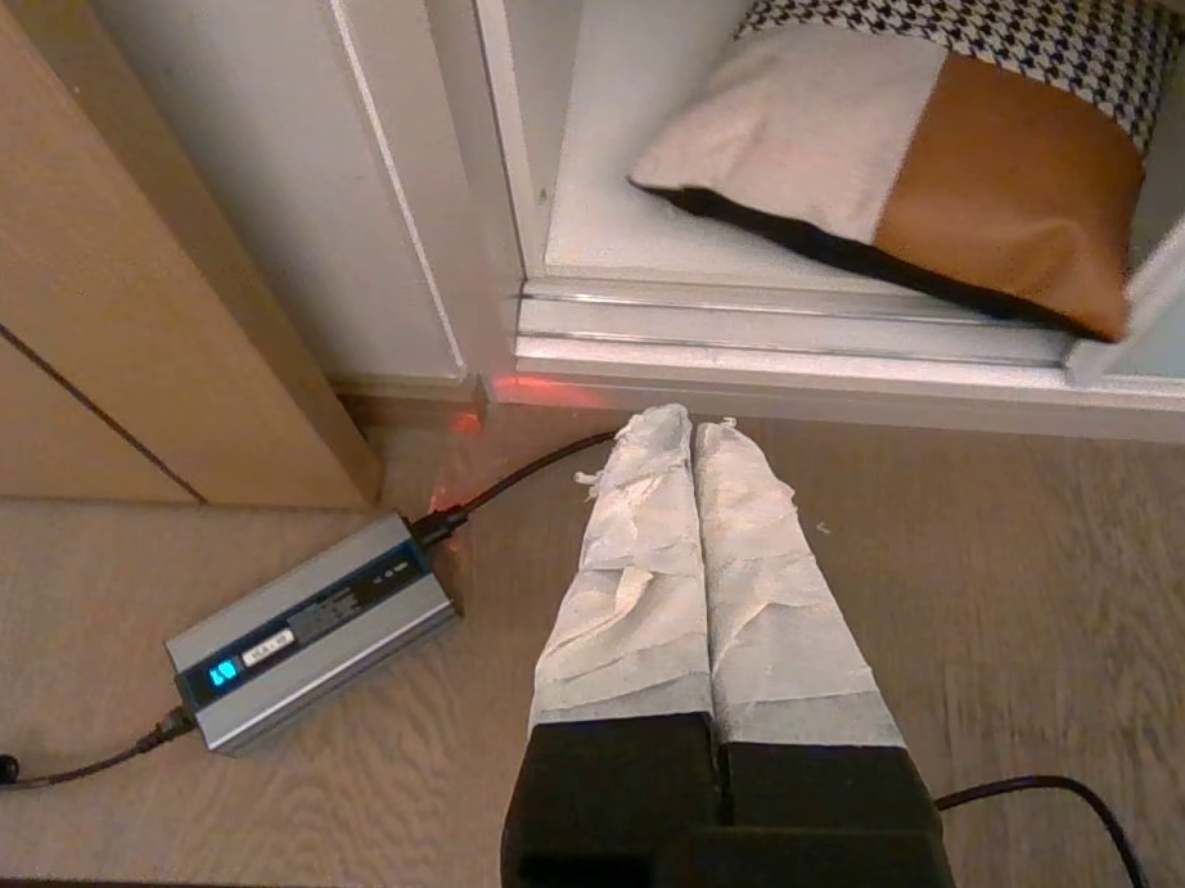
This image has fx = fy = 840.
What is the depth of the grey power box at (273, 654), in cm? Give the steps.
True span: about 21.1 cm
Endpoints: (187, 706), (428, 563)
Span in the image = sqrt((428 - 187)^2 + (706 - 563)^2) = 280 px
Depth = focal length * true span / span in the image = 840 * 21.1 / 280 = 63.3 cm
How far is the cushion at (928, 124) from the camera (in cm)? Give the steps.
True span: about 36.7 cm
Endpoints: (711, 75), (1143, 174)
Span in the image = sqrt((1143 - 711)^2 + (174 - 75)^2) = 443 px
Depth = focal length * true span / span in the image = 840 * 36.7 / 443 = 69.6 cm
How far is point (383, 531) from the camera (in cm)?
69.7
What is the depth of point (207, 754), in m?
0.678
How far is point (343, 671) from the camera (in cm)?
65.5
